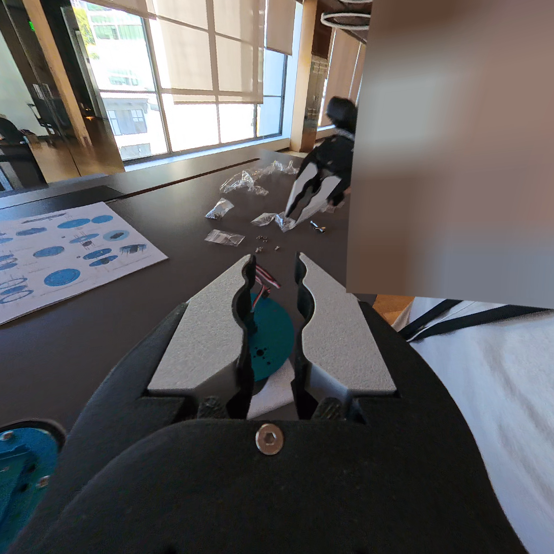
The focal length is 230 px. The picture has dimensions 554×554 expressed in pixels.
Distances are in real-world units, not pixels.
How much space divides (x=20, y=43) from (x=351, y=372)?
498.2 cm

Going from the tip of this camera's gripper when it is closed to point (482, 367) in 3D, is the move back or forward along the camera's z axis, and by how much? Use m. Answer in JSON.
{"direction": "forward", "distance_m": 0.028}

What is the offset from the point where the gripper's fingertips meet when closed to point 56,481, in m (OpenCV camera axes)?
(-0.045, 0.056, -0.105)

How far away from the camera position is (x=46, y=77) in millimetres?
3026

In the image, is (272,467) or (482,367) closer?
(272,467)

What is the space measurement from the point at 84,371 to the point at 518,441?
34.8cm

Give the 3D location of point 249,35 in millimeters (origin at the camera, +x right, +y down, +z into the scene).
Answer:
(-486, -4269, 4101)

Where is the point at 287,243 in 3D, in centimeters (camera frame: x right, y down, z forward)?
(2.0, -6.5, 44.4)

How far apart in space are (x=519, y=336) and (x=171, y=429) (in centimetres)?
23.2

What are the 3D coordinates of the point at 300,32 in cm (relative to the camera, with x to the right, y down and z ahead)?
(47.6, -488.8, 465.2)

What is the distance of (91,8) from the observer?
8.391 ft

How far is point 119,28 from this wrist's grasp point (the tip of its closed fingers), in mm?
4407

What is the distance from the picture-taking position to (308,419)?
210mm

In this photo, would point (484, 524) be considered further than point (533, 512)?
No

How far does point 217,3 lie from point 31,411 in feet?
17.818

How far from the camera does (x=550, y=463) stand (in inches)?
5.02

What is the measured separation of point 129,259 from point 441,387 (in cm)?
41.6

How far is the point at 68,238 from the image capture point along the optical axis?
1.305ft

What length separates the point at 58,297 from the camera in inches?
11.64

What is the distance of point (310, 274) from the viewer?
0.366 ft

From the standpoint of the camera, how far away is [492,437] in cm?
15.8

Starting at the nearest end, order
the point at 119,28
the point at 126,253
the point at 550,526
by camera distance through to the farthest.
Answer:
1. the point at 550,526
2. the point at 126,253
3. the point at 119,28

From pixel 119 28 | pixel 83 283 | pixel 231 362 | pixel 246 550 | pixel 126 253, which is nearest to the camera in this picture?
pixel 246 550

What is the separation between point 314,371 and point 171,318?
5.5 cm

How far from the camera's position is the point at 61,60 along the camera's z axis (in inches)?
114.56

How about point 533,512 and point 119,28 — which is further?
point 119,28

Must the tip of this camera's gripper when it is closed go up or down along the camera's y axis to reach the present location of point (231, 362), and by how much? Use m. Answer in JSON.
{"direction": "down", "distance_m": 0.040}
